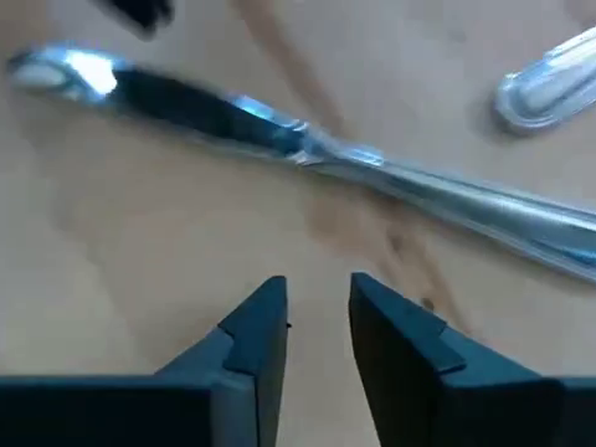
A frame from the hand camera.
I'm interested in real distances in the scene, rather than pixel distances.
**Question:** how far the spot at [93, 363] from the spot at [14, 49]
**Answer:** 123 millimetres

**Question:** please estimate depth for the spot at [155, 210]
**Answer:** 137 millimetres

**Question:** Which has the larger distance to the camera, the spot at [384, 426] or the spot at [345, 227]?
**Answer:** The spot at [345, 227]

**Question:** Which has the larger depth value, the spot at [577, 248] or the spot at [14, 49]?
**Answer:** The spot at [14, 49]

